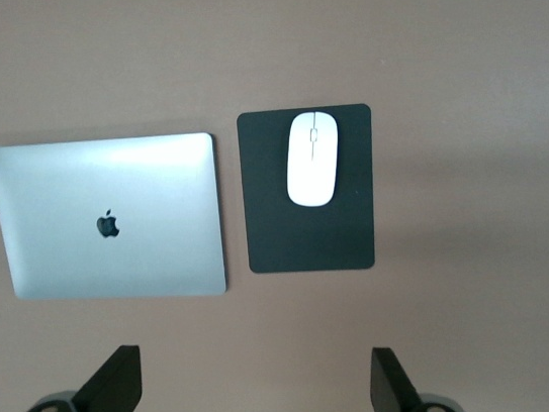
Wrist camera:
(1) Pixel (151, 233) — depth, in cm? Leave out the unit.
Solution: 51.5
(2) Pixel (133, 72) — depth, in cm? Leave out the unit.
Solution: 49.1
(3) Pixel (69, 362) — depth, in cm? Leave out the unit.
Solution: 56.9
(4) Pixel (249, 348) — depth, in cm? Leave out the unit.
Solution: 54.1
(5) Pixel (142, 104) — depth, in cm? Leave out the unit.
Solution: 49.7
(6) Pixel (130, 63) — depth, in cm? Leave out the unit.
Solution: 49.0
